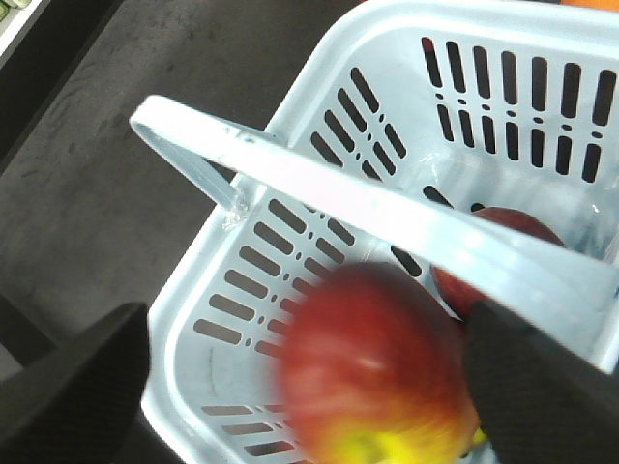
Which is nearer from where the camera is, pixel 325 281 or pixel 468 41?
pixel 325 281

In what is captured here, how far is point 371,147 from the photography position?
34.2cm

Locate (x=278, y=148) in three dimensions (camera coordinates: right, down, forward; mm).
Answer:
(-10, -22, 150)

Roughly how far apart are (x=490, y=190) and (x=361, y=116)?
0.119 meters

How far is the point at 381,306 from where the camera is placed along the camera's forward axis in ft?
0.621

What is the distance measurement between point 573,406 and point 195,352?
0.218 meters

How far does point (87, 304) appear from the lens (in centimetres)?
58.4

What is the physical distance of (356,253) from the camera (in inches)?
15.00

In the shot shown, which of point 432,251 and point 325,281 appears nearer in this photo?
point 432,251

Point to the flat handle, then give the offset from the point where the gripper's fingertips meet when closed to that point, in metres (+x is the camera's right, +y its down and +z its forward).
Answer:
(387, 223), offset (0.020, -0.029, 0.004)

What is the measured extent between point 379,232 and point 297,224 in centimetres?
19.1

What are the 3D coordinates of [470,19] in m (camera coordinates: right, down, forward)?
(0.087, -0.109, 0.264)

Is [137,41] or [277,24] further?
[137,41]

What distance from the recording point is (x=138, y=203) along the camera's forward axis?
60.1 centimetres

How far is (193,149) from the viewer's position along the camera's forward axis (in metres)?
0.163

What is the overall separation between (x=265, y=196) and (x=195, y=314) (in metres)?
0.077

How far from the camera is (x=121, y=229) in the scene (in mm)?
599

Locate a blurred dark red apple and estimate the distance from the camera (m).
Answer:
(372,372), 0.176 m

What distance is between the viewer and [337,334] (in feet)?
0.605
